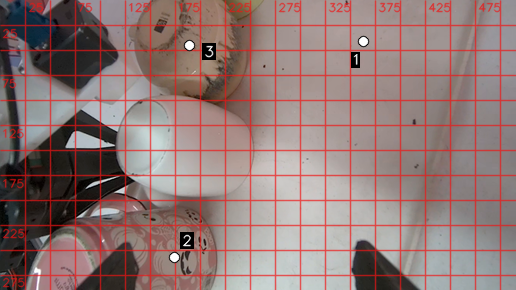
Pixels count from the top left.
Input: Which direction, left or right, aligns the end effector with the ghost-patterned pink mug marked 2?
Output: left
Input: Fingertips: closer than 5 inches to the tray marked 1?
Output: No
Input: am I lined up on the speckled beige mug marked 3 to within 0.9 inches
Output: No
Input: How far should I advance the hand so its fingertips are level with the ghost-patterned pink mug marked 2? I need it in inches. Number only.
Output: 2.5
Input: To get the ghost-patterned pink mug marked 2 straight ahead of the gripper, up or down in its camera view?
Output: down
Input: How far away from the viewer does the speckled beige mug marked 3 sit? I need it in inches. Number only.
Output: 8.1
